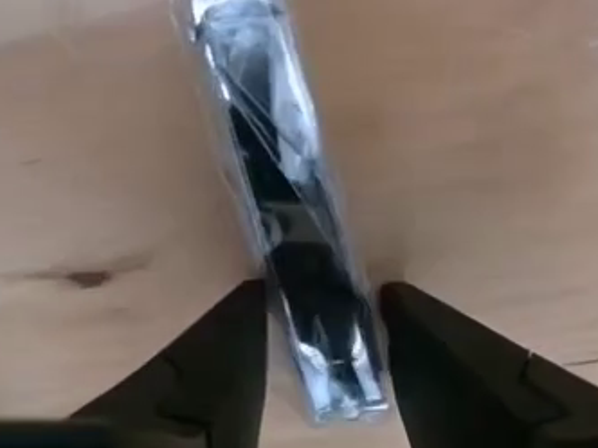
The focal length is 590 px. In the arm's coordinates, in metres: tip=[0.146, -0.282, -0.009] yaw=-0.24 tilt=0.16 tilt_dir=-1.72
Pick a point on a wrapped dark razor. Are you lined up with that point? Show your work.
Wrapped dark razor: pixel (281, 224)
Spot straight below the gripper: (330, 312)
Gap right in the picture ≈ -0.009 m
Gap up in the picture ≈ 0.021 m
Picture right, in the arm's axes = (cos(yaw), sin(yaw)) = (cos(-0.24), sin(-0.24)) = (0.971, -0.238)
Picture up, in the arm's axes = (-sin(yaw), cos(yaw)) = (0.238, 0.971)
Move = gap right × picture right + gap up × picture up = -0.009 × (0.971, -0.238) + 0.021 × (0.238, 0.971) = (-0.004, 0.023) m
Target = tip + move = (0.146, -0.282) + (-0.004, 0.023) = (0.142, -0.259) m
Distance to move = √((-0.004)² + 0.023²) = 0.023 m
Lined up (within 0.02 m)? 0.023 ≥ 0.02, so no
